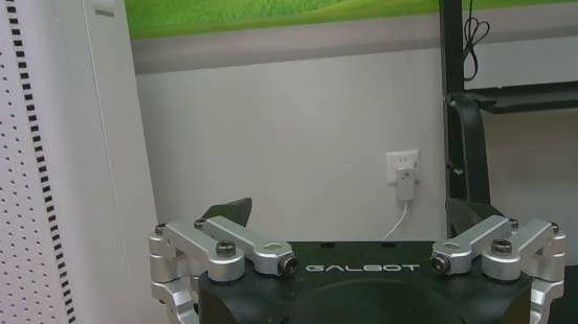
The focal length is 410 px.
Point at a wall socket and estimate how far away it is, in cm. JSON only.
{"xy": [402, 158], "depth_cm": 105.8}
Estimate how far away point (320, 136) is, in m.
1.048
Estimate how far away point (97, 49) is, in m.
0.663
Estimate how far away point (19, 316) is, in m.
0.571
